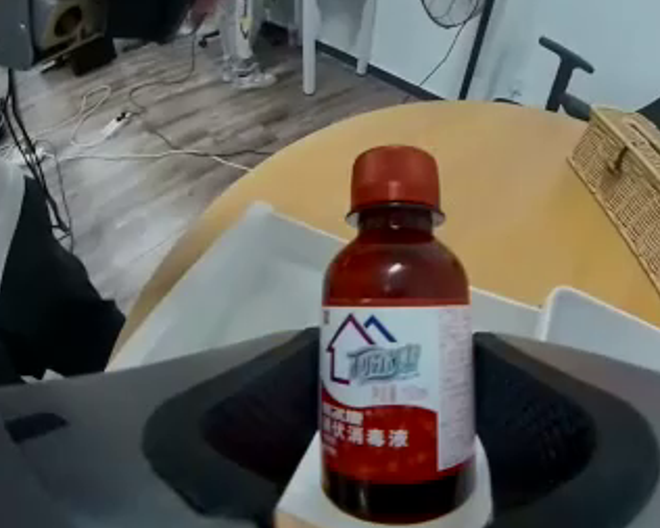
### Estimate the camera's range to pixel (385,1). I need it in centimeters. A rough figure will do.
135 centimeters

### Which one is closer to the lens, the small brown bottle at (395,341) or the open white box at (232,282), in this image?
the small brown bottle

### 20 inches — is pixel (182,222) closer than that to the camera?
no

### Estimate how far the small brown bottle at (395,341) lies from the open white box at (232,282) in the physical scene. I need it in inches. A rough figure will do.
7 inches

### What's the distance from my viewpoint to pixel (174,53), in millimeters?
1900 millimeters

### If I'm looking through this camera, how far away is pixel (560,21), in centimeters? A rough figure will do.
82 centimeters

